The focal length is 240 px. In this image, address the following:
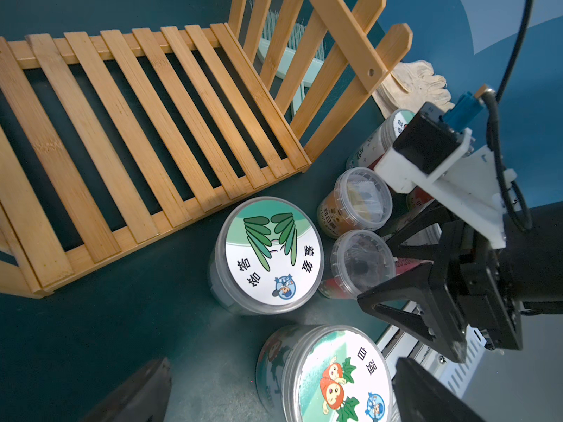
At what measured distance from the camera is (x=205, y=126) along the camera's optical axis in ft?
0.859

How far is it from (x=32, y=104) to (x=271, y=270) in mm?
244

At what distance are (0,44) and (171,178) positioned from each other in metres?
0.170

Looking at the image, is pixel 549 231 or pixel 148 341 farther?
pixel 148 341

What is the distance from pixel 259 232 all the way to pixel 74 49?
9.85 inches

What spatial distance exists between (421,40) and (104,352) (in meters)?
0.717

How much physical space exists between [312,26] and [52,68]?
24.0 cm

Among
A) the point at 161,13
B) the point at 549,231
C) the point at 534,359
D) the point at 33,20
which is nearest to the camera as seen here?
the point at 549,231

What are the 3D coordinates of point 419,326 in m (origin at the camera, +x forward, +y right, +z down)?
(0.191, 0.115, 0.091)

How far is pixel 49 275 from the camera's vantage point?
0.550 feet

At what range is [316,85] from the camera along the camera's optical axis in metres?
0.258

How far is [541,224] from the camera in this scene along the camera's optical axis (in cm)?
15.4

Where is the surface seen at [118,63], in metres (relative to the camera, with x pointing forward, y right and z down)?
(0.250, -0.165, -0.138)

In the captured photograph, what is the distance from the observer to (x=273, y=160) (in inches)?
11.08

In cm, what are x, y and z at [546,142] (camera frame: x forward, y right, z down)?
(45.9, 50.3, -12.2)

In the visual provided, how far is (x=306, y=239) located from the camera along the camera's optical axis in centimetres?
18.5

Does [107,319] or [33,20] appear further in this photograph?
[33,20]

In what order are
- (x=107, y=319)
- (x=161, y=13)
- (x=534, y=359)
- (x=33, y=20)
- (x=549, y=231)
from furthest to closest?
1. (x=534, y=359)
2. (x=161, y=13)
3. (x=33, y=20)
4. (x=107, y=319)
5. (x=549, y=231)

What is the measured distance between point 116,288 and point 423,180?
9.77 inches

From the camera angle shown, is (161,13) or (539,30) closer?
(161,13)

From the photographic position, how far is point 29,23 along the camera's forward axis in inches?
9.72

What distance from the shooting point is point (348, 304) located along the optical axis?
0.275 metres

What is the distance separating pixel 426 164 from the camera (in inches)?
5.95
